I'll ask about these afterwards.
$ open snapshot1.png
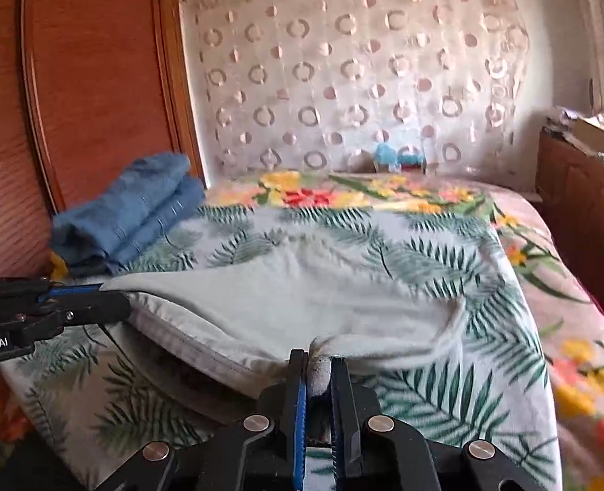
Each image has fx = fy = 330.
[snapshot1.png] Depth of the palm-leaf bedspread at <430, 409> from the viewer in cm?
The palm-leaf bedspread at <430, 409> sits about 19.9 centimeters away.
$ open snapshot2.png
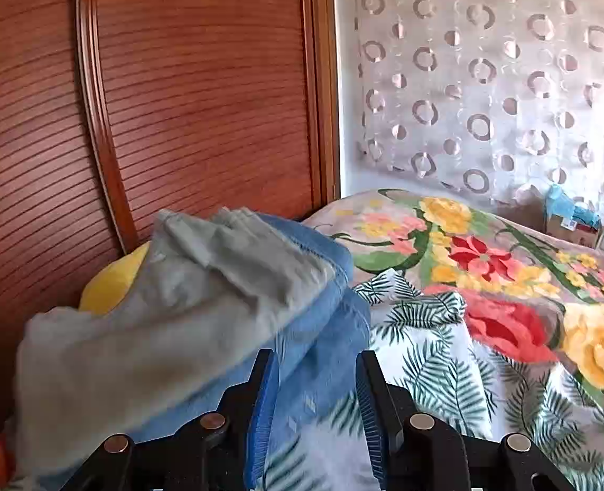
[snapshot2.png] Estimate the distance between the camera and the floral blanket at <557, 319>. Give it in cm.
It's 59.7 centimeters away.
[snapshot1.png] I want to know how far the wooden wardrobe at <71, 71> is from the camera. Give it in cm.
I'd say 77.5 centimeters.
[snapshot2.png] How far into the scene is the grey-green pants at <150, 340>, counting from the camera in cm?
Its depth is about 21.1 centimeters.
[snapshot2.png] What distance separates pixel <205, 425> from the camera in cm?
It's 7.0 centimeters away.
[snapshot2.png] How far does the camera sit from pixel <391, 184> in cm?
Maybe 197.5 centimeters.
